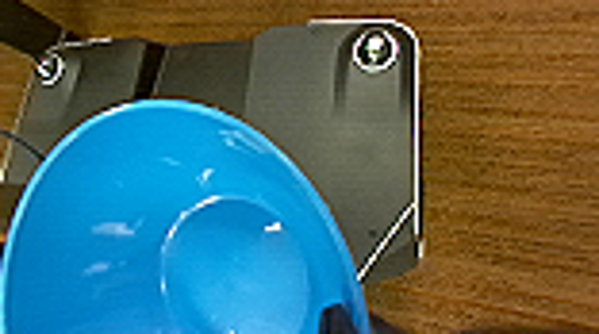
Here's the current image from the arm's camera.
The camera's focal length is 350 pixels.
Estimate the extra distance from the camera to the spot at pixel <9, 174> compared with the spot at pixel <289, 143>. Measure in inches.
Answer: 4.6
Estimate the extra distance from the camera to the spot at pixel <481, 113> compared with the spot at pixel <324, 163>. Measure in inches.
Answer: 4.7
Estimate the extra distance from the camera to the spot at pixel <232, 32> compared with the spot at pixel <82, 236>. Measure in inches.
Answer: 25.5
i need the depth for the spot at pixel <355, 63>
Measure in inches.
Answer: 18.2
How far apart, point to point, are the spot at pixel <355, 63> and the spot at pixel <82, 236>? Measure in inches.
Answer: 15.1
Please estimate how far the spot at pixel <289, 143> lies from the spot at pixel <324, 163>. Measure in inches.
Answer: 2.1
